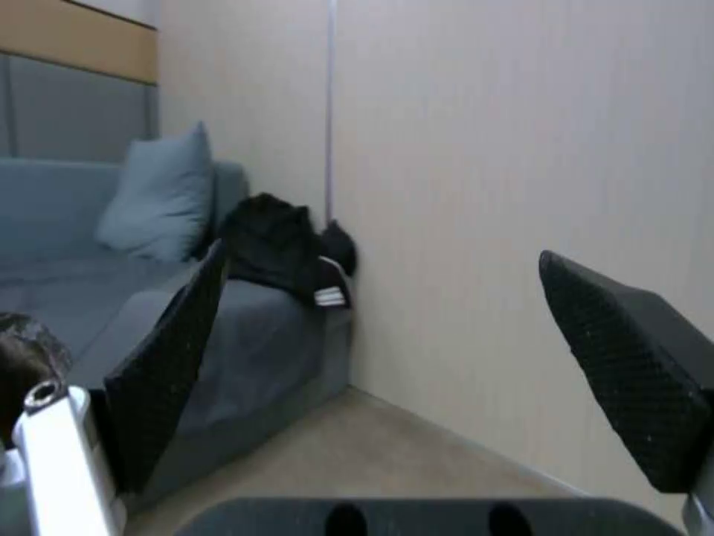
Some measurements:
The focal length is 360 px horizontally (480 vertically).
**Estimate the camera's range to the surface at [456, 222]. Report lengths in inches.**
roughly 35.9 in

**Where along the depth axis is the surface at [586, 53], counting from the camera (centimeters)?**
roughly 71.2 cm

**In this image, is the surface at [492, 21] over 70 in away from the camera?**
no

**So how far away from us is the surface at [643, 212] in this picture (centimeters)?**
roughly 67.7 cm

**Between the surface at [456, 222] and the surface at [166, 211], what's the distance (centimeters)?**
roughly 92.6 cm

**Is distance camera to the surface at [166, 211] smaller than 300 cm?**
yes

